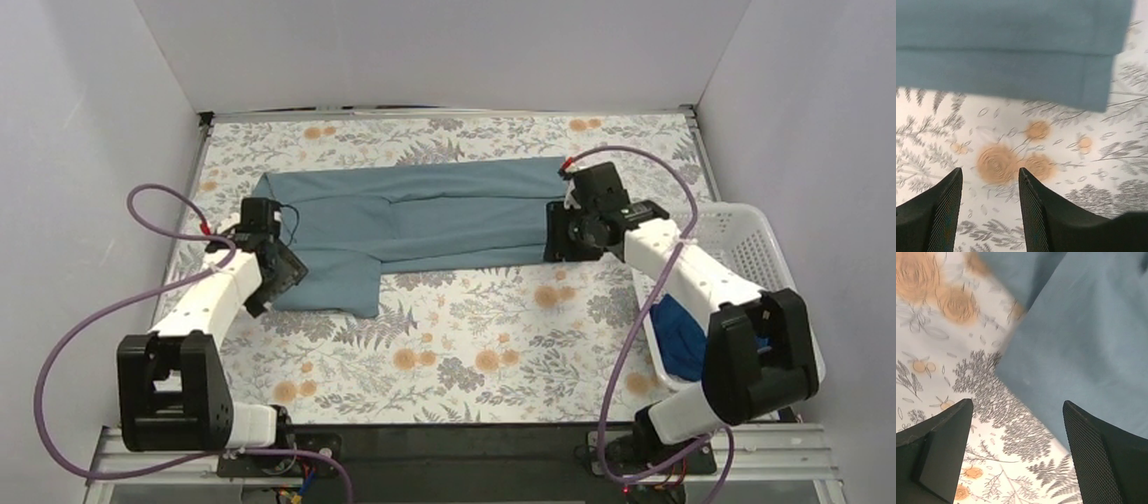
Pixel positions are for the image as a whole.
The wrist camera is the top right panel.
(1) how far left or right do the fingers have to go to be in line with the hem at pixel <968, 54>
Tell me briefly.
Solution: 21 mm to the left or so.
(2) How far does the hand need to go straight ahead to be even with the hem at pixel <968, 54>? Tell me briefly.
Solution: Around 115 mm to go.
